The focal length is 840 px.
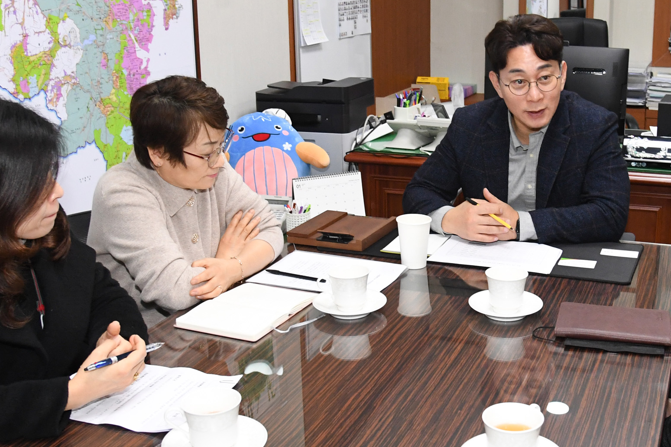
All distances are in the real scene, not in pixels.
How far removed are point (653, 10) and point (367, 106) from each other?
2654mm

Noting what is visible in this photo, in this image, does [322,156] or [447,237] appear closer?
[447,237]

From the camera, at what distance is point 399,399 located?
140 cm

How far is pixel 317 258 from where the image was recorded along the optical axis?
2111mm

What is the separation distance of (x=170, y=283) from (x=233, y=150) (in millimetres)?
1395

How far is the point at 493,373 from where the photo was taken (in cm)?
147

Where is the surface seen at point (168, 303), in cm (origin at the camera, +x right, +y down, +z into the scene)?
(-35, 17, 187)

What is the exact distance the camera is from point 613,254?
81.2 inches

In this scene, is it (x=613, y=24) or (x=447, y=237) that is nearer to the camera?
(x=447, y=237)

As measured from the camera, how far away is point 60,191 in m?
1.61

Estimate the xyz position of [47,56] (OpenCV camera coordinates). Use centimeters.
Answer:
(-83, -49, 256)

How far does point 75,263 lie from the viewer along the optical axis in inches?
68.6

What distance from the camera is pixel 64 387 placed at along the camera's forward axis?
1370 millimetres

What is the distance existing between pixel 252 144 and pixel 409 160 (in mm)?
641

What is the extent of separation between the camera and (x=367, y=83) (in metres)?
3.68

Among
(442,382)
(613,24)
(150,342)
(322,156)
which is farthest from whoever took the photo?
(613,24)

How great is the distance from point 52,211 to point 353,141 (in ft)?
6.79

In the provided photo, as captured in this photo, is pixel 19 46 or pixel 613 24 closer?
pixel 19 46

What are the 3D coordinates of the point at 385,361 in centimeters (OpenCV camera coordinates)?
(9, 25, 154)

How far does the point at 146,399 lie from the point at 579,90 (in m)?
2.42

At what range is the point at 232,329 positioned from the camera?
169cm

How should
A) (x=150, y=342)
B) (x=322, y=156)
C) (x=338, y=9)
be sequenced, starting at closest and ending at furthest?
(x=150, y=342) → (x=322, y=156) → (x=338, y=9)

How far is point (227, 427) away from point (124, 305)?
61cm
